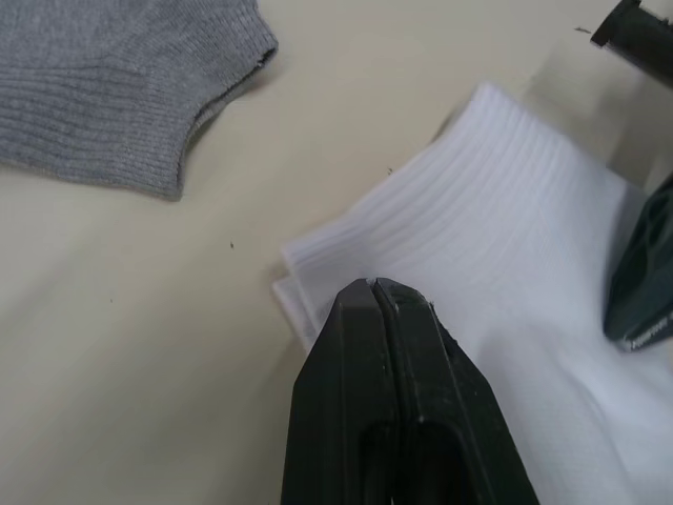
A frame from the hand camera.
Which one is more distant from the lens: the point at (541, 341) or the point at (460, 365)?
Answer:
the point at (541, 341)
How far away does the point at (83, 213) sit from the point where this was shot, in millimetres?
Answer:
109mm
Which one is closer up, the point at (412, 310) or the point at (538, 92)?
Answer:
the point at (412, 310)
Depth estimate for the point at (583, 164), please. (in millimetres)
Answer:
126mm
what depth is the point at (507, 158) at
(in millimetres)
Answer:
121mm
